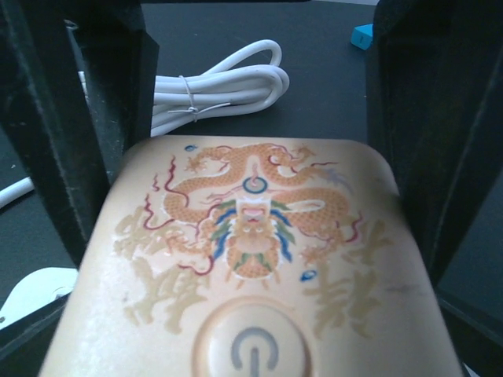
end effector tip to the round button distance (inches) = 2
